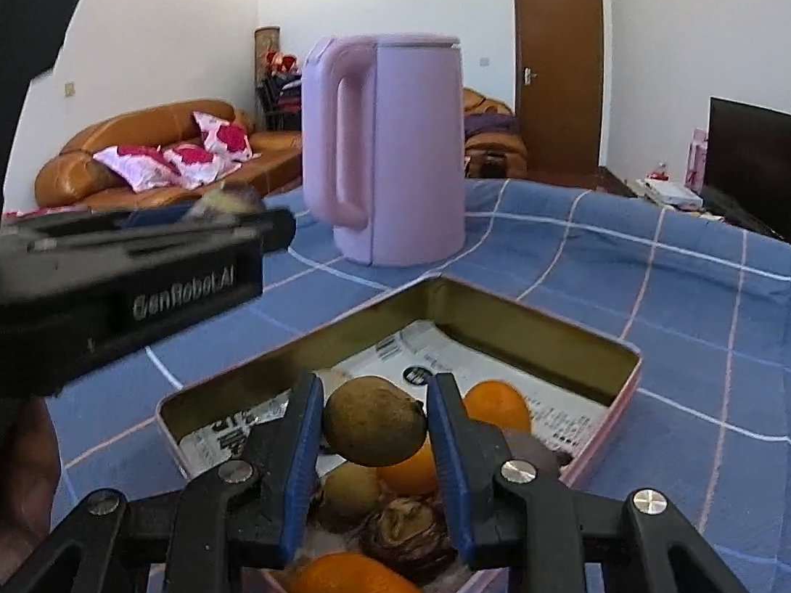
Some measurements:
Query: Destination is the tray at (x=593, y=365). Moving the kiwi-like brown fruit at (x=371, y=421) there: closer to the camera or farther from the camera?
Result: farther
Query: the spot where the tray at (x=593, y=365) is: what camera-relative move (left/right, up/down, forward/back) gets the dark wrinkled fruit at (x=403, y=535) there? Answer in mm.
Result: 112 to the right, 45 up, 79 forward
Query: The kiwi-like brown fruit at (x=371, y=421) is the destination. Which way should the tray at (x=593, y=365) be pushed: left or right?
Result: left
